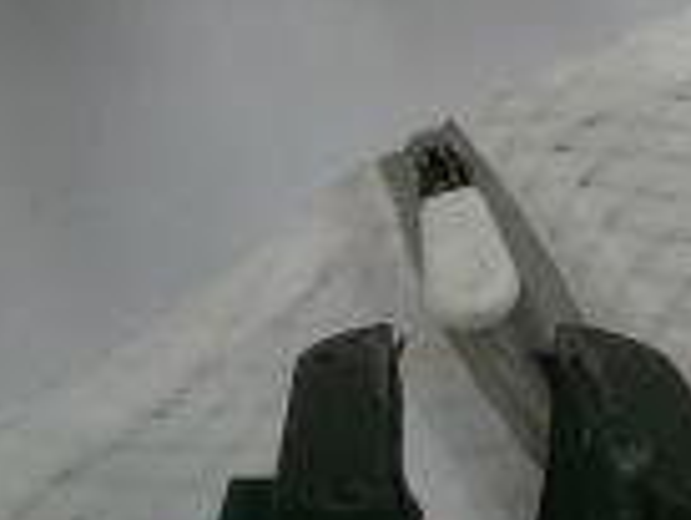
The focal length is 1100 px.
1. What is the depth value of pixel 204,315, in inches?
That's 5.9 in.
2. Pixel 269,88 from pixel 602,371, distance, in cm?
It's about 9.4 cm.
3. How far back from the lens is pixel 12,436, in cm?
The camera is 15.0 cm from pixel 12,436.
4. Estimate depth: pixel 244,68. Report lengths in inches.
Roughly 6.8 in.
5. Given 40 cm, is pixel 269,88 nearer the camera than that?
yes
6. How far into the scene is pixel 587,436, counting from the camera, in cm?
Maybe 8.3 cm.
